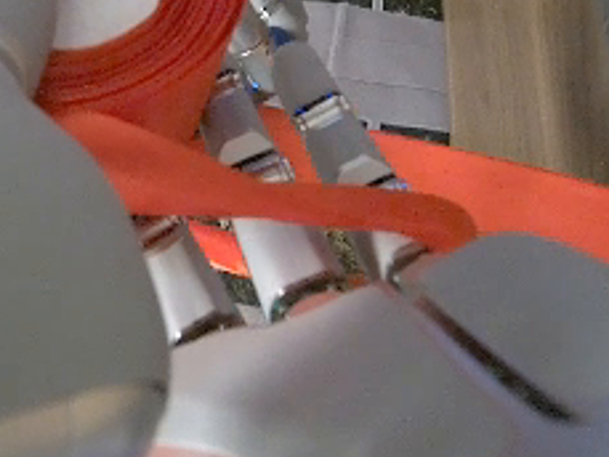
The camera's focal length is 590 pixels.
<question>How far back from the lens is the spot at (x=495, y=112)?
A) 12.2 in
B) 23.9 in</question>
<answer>B</answer>
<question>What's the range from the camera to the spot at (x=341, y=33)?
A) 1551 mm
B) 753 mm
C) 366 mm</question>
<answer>B</answer>
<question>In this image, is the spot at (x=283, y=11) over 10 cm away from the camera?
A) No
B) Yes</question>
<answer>B</answer>
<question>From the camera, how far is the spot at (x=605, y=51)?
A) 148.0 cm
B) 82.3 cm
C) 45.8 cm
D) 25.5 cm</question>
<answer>C</answer>
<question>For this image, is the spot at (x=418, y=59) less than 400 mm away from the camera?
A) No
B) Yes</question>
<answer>A</answer>
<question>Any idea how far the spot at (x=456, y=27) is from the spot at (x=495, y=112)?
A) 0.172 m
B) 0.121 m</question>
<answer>A</answer>
